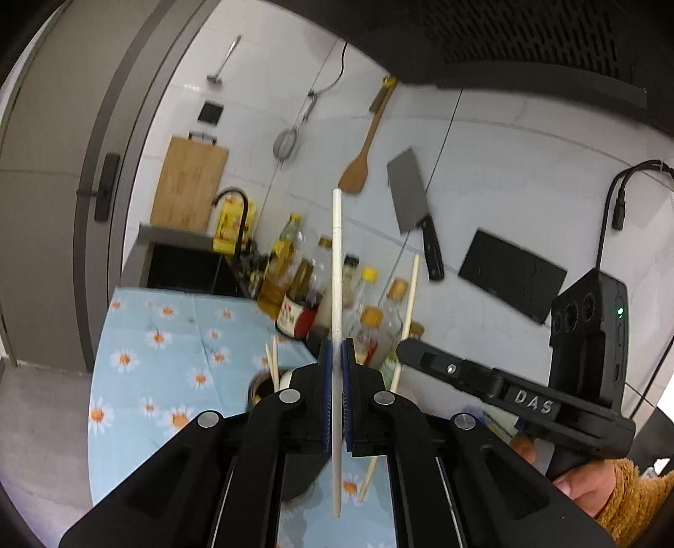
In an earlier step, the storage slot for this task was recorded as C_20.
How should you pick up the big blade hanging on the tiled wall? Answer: Grip it firmly by its black handle and keep the sharp edge away from people.
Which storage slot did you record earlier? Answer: The storage slot I recorded was C_20.
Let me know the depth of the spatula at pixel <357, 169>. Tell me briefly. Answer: Its depth is about 0.624 m.
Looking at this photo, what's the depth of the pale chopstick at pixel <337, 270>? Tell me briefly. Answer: Approximately 0.141 m.
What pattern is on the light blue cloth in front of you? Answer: White daisies with orange centres
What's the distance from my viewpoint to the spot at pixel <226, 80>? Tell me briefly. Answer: Approximately 0.733 m.
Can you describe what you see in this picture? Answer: I see a tilted view of a kitchen where my gripper holds a thin pale stick above a cloth-covered surface, with bottles, utensils on the wall and a second, hand-held gripper nearby.
